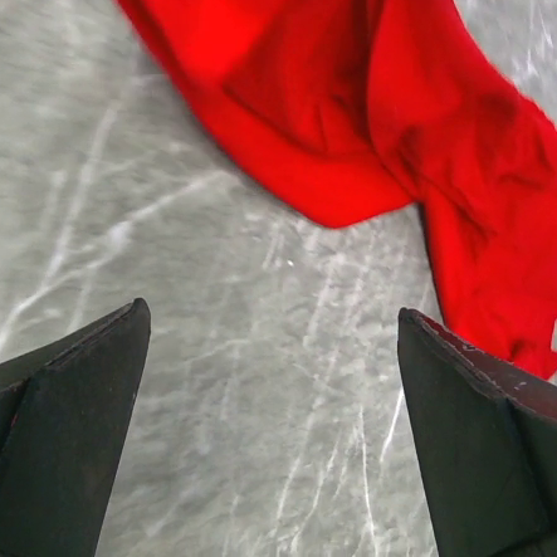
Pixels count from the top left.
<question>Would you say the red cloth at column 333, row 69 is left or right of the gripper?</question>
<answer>Right</answer>
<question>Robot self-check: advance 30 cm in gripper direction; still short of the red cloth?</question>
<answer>Nope</answer>
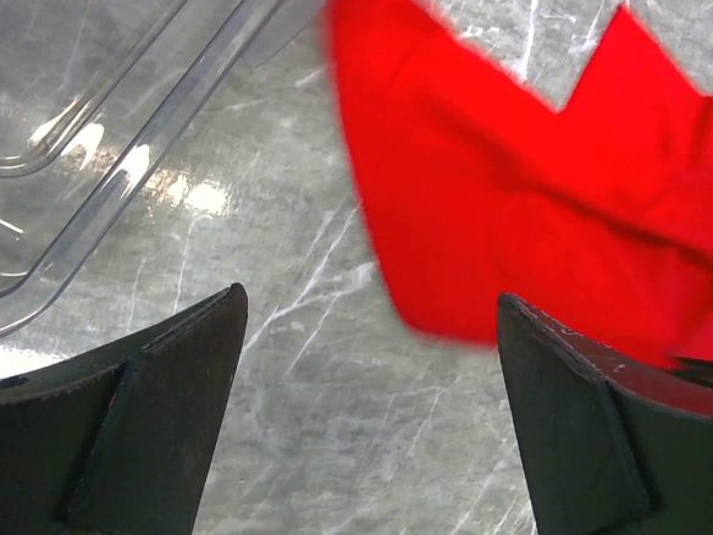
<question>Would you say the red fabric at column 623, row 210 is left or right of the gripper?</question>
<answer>Right</answer>
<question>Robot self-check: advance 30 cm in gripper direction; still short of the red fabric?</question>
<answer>Nope</answer>
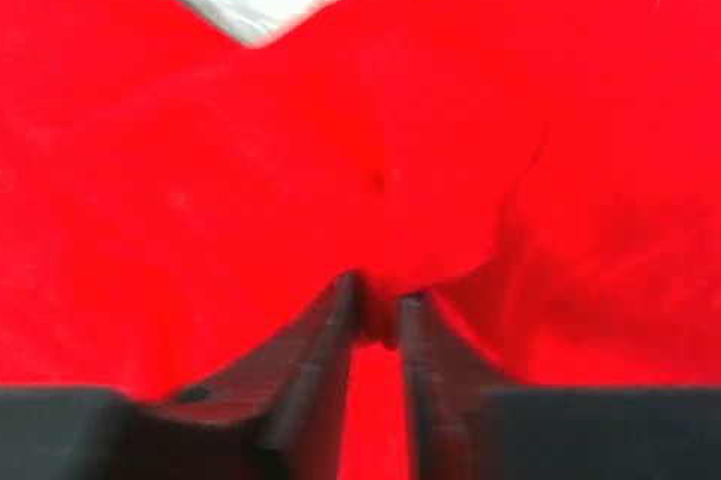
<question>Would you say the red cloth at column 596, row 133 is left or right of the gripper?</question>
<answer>Right</answer>
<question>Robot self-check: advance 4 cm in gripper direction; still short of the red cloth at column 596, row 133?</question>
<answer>Yep</answer>
